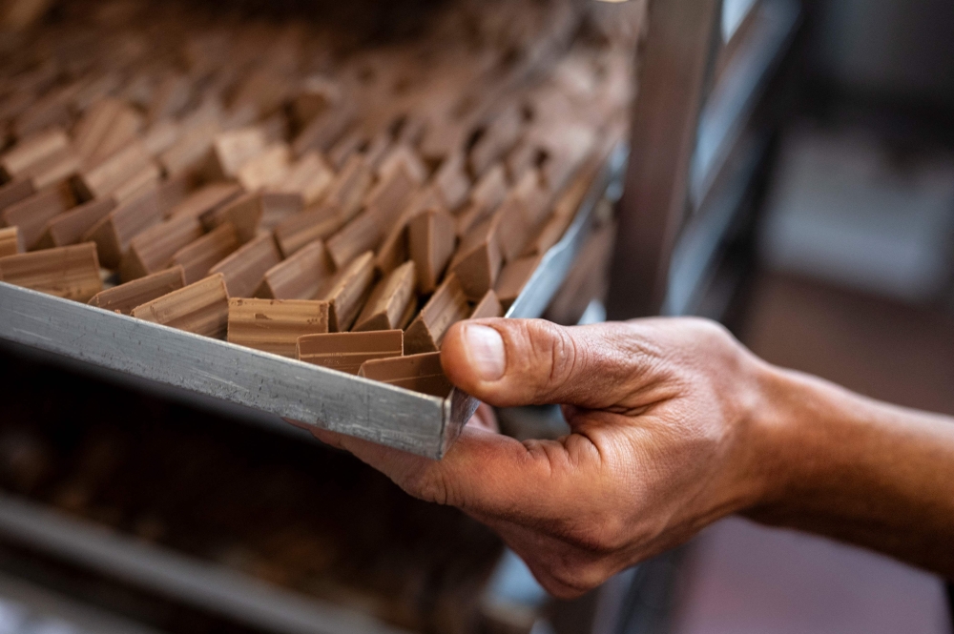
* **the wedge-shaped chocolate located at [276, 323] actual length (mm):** 31
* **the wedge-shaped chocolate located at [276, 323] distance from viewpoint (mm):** 333
